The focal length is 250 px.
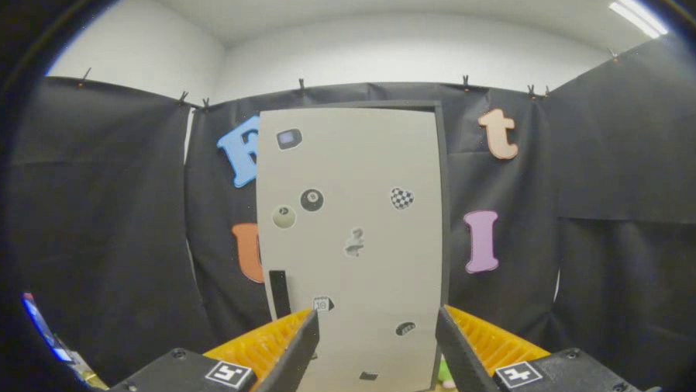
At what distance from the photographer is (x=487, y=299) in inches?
38.85

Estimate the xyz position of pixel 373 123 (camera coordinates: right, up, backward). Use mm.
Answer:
(49, 166, -487)

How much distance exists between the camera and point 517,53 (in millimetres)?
1080

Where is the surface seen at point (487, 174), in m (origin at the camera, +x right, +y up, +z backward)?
(0.637, 0.130, -1.049)

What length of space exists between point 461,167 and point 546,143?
533mm

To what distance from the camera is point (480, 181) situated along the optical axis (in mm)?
1050

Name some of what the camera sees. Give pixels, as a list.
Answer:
- shoe cabinet (353, 250)

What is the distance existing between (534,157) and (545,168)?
0.271 ft

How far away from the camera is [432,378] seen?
0.451 m

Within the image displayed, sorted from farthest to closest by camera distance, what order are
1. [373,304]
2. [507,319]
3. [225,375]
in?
[507,319]
[373,304]
[225,375]

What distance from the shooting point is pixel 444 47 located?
1.162 meters

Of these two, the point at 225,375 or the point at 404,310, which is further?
the point at 404,310

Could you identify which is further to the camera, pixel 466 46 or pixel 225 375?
pixel 466 46

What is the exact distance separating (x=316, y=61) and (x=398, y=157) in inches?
45.52

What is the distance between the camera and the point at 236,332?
1036mm

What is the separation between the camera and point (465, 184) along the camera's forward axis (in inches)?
41.67

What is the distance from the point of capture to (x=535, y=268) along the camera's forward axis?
948 mm

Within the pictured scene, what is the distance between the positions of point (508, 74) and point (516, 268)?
4.024 feet
